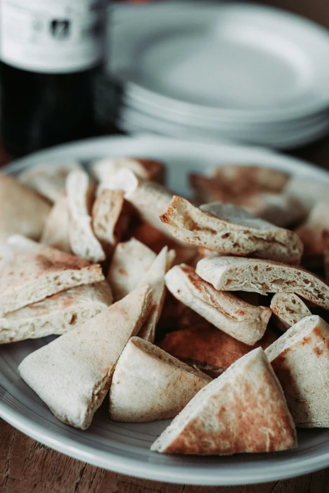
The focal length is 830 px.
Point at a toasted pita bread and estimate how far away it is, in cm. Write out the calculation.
Position in the image: (85, 361)
Edges: (46, 403), (148, 288)
Size in pixels = sqrt((148 - 46)**2 + (403 - 288)**2) = 154 px
Actual size ~ 8.3 cm
Distance from the camera = focal length * actual size / size in pixels = 830 * 8.3 / 154 = 44.7 cm
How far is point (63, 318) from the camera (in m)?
0.479
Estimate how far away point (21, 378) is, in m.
0.459
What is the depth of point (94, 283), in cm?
49.3
